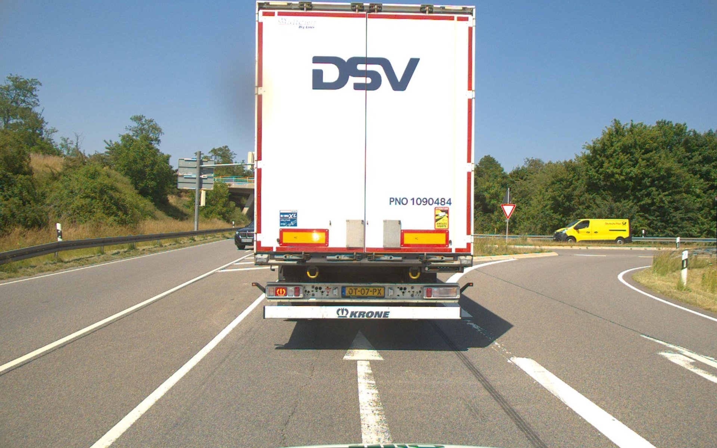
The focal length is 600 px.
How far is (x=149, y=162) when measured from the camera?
228 feet

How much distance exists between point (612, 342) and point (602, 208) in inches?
1906

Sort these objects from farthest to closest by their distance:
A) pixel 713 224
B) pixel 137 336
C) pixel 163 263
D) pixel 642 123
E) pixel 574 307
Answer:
pixel 642 123
pixel 713 224
pixel 163 263
pixel 574 307
pixel 137 336

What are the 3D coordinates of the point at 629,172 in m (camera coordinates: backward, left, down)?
(-50.96, -22.40, -3.86)

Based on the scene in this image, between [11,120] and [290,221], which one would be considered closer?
[290,221]

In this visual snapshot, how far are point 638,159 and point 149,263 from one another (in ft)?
141

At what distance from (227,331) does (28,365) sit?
2628 mm

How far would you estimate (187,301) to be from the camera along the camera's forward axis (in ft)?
37.3

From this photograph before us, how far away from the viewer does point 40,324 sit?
876cm

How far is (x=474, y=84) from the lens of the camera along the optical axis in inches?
278

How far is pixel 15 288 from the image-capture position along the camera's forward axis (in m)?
13.3

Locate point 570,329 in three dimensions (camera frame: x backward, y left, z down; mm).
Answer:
(-8866, -3029, 1533)

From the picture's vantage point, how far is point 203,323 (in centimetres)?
908

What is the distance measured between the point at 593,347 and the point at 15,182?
27.3 meters

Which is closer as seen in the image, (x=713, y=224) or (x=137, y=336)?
(x=137, y=336)

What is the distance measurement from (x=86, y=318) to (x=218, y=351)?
338cm

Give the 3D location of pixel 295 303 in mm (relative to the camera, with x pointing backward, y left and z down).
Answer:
(-9243, 1054, 1212)

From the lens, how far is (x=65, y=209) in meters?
33.0

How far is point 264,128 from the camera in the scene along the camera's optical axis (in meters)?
6.96

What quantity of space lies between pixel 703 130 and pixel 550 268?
41567mm

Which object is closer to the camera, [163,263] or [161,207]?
[163,263]

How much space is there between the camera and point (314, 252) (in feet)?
23.0

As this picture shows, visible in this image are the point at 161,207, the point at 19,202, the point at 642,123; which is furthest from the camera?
the point at 161,207
